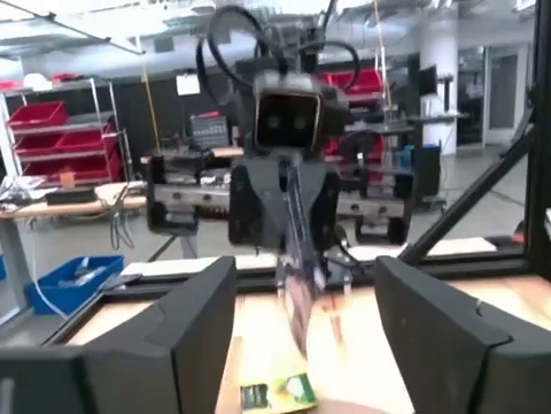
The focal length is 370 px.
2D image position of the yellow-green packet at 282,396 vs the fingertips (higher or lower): lower
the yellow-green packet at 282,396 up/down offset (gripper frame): down 10 in
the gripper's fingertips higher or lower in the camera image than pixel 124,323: higher
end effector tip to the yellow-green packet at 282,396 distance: 13 in
